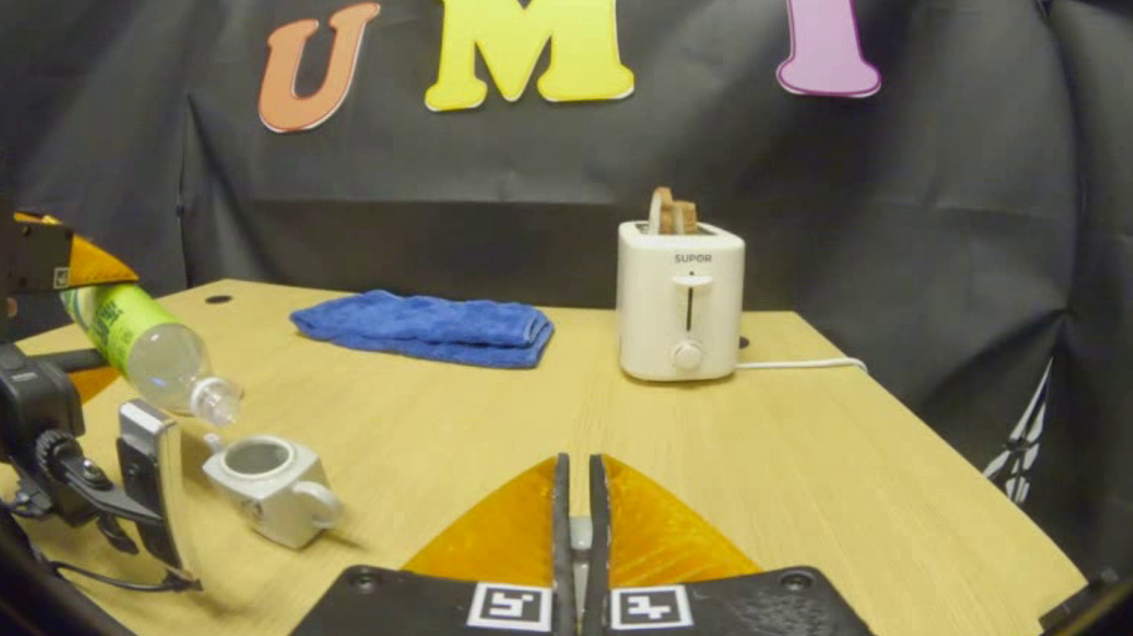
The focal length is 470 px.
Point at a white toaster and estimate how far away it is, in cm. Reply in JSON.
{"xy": [682, 268], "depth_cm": 43.5}
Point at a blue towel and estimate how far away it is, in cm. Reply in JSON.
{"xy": [454, 331], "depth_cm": 53.9}
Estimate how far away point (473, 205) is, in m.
0.706
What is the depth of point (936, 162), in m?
0.528
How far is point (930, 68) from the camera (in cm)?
49.8
